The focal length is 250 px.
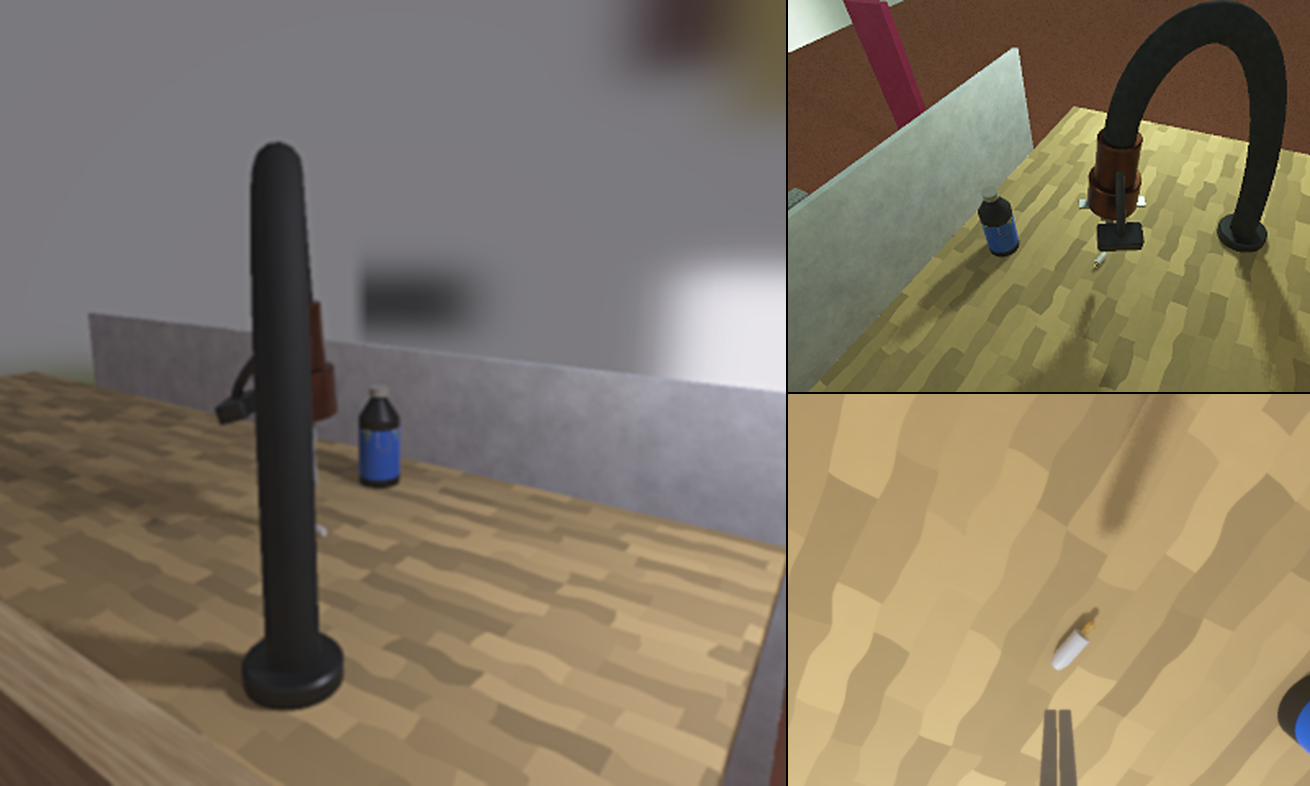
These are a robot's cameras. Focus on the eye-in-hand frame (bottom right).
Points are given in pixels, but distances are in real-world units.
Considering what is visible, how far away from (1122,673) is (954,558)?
0.468 feet

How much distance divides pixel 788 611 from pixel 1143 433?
0.817ft

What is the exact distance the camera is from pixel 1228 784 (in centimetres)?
22.1

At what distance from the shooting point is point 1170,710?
19.9 cm

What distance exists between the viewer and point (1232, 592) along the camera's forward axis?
0.572ft

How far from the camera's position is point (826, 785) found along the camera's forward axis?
8.13 inches

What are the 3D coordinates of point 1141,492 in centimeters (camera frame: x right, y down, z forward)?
(5.6, -5.9, 15.5)

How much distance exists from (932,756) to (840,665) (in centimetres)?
9.8

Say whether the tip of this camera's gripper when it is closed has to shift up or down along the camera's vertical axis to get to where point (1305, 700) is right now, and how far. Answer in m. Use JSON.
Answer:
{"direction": "down", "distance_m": 0.023}

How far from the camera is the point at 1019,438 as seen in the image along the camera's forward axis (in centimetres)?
14.5

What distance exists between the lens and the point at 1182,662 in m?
0.187

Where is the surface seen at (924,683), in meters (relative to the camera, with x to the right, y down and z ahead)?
(-0.091, 0.068, 0.185)

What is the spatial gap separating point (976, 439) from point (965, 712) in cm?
18.5

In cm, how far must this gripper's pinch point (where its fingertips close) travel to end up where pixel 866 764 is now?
19.4

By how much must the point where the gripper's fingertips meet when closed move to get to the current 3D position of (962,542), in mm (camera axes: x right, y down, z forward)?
(-58, -87, 49)

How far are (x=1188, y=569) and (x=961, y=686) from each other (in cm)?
17.9

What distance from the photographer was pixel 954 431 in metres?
0.143

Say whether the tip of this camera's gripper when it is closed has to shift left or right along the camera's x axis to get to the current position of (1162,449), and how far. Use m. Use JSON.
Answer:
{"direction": "right", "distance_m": 0.063}

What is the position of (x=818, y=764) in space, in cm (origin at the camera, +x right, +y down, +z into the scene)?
(-18.1, 13.8, 20.1)

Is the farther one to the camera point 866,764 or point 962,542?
point 866,764

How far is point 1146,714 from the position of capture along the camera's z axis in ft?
0.652

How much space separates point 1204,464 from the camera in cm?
15.2
